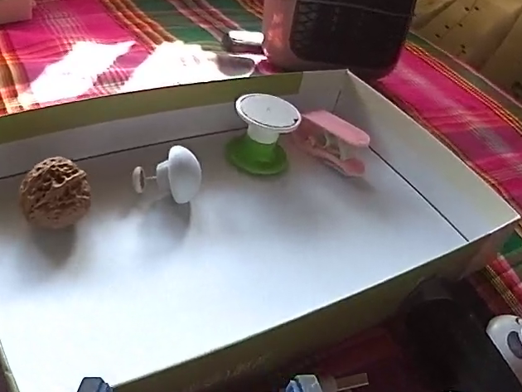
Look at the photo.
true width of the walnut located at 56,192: 30 mm
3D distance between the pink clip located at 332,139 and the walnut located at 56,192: 152 mm
